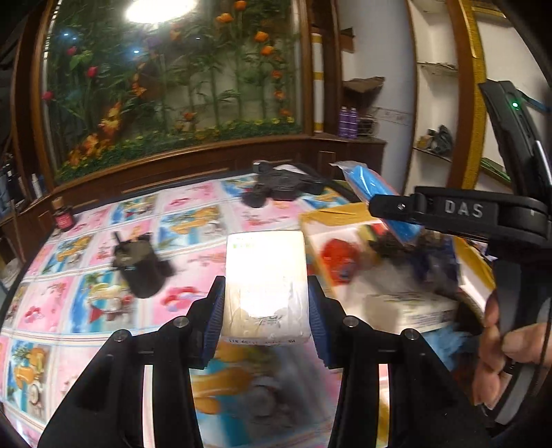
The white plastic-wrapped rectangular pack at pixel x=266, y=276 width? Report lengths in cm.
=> Maybe 4.2 cm.
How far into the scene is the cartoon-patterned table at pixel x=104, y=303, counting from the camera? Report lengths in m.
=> The cartoon-patterned table at pixel x=104, y=303 sits about 0.214 m away.
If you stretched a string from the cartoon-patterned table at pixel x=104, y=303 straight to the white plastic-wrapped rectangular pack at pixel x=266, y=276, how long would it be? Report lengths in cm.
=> Straight line: 25.5 cm.
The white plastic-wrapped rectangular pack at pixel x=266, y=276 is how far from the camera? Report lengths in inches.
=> The camera is 4.3 in from the white plastic-wrapped rectangular pack at pixel x=266, y=276.
